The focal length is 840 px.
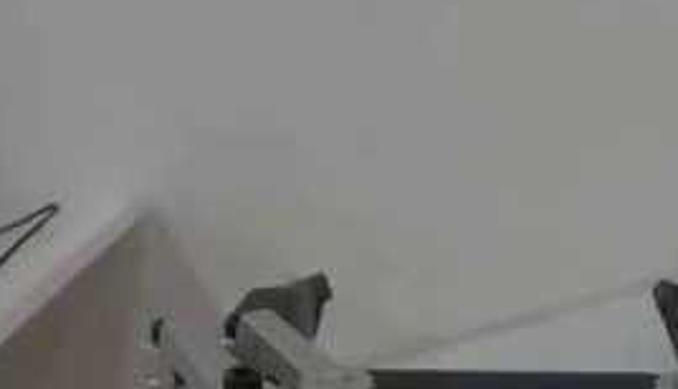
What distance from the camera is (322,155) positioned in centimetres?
70.6

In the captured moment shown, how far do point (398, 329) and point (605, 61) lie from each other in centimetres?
29.4

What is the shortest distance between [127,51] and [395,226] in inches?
10.41

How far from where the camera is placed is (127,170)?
74.2 cm

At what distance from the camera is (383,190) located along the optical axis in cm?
70.6

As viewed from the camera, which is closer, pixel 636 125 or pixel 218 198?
pixel 636 125

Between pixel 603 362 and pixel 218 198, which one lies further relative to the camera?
pixel 218 198

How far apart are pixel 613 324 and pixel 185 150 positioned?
380 millimetres

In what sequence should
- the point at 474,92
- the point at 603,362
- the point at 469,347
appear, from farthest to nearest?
the point at 469,347, the point at 474,92, the point at 603,362

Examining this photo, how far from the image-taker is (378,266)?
0.730m

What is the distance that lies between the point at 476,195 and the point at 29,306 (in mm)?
339

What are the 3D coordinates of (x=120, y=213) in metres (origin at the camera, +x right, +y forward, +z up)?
(-0.174, 0.713, -0.013)

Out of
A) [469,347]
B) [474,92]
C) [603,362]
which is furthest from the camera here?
[469,347]

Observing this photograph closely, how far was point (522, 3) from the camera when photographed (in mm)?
632

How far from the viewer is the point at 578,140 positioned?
2.171 ft

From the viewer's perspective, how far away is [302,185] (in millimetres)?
718

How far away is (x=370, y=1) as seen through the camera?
2.146ft

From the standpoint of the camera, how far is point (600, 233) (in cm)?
68.5

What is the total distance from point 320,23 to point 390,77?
71 millimetres

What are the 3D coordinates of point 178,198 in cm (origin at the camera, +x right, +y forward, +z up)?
(-13.4, 74.2, -0.1)

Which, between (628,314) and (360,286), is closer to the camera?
(628,314)

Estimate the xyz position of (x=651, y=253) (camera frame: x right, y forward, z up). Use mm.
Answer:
(263, 683, -51)

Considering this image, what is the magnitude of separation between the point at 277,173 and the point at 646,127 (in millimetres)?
309
